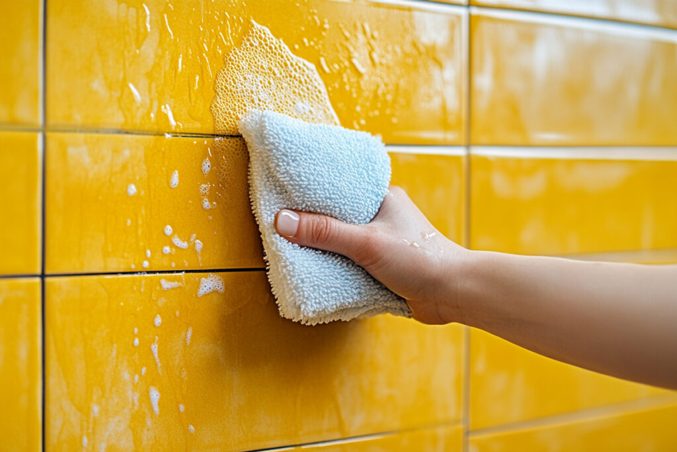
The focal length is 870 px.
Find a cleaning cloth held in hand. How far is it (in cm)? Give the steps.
Location: (325, 190)
Edge pixels: (297, 119), (341, 318)
Span in pixels = sqrt((341 - 297)**2 + (318 - 119)**2) = 204 px
Real span ~ 14.2 cm
Distance = focal length * real span / span in pixels = 870 * 14.2 / 204 = 60.6 cm
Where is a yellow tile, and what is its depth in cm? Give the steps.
Location: (151, 206)
Edge pixels: (47, 198), (250, 210)
Span in pixels = sqrt((250 - 47)**2 + (210 - 198)**2) = 203 px
Real span ~ 14.4 cm
Distance = focal length * real span / span in pixels = 870 * 14.4 / 203 = 61.7 cm
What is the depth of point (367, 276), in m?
0.61
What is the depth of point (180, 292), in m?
0.62
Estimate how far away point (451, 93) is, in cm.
70.3
